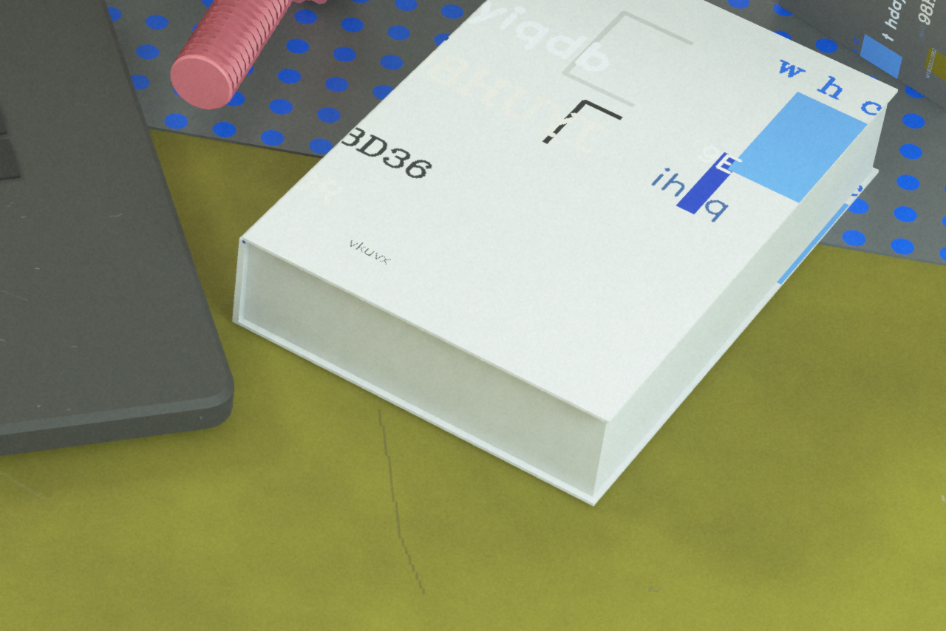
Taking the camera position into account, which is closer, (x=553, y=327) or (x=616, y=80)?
(x=553, y=327)

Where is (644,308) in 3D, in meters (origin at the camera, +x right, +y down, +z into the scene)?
(0.047, -0.002, 1.054)

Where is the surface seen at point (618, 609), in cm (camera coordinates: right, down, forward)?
(3.8, 7.8, 101.8)

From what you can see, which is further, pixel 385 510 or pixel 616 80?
pixel 616 80

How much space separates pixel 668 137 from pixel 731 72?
0.037 metres

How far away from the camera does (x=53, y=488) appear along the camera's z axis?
1028 millimetres

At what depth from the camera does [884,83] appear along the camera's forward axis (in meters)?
1.134

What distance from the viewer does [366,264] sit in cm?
105.5

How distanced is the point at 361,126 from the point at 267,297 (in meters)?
0.061

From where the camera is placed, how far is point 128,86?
44.47 inches

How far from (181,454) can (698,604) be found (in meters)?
0.145

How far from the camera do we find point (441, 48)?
1125 millimetres

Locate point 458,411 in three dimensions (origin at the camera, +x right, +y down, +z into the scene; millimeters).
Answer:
(-4, 26, 1054)

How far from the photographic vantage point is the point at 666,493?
41.38 inches

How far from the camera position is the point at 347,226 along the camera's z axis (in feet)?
3.494

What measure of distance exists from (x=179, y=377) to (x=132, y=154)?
0.091m

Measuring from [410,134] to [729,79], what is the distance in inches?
3.93

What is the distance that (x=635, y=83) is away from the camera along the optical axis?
112.2cm

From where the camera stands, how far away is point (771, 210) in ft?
3.571
